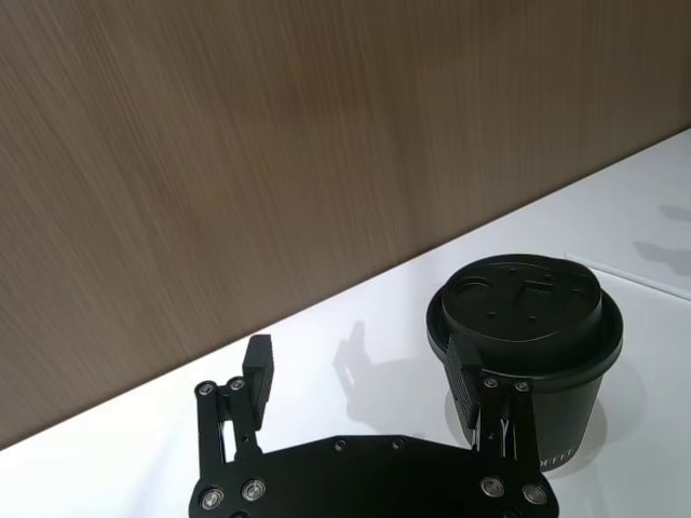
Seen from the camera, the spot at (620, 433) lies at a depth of 23.2 cm.
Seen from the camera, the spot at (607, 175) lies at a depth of 52.3 cm.
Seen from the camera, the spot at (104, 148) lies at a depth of 29.2 cm.
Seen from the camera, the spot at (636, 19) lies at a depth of 46.7 cm.
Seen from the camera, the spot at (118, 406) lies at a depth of 35.9 cm.
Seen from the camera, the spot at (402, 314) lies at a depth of 38.6 cm.
